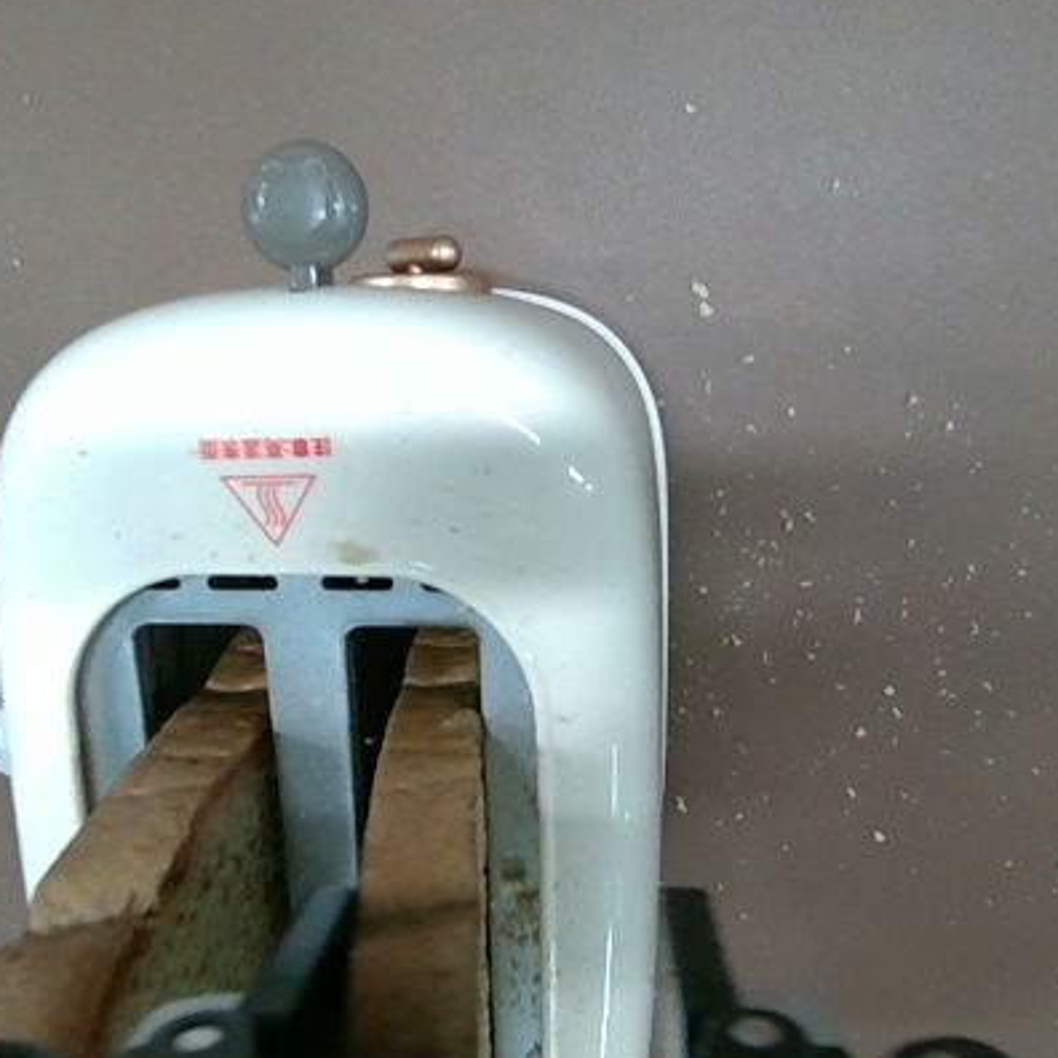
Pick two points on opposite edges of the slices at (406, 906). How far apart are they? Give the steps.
Physical span ≈ 1.8 cm
Opposite edges: (359, 908), (488, 904)
Span in the image = √((488 - 359)² + (908 - 904)²) = 129 px
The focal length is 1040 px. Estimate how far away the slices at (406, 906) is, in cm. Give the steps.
Distance = focal length × physical span / span in the image = 1040 × 1.8 / 129 = 14.5 cm
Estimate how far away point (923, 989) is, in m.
0.374
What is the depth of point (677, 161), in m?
0.319
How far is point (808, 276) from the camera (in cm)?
32.3
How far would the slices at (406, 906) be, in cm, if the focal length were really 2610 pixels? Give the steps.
Distance = focal length × physical span / span in the image = 2610 × 1.8 / 129 = 36.4 cm
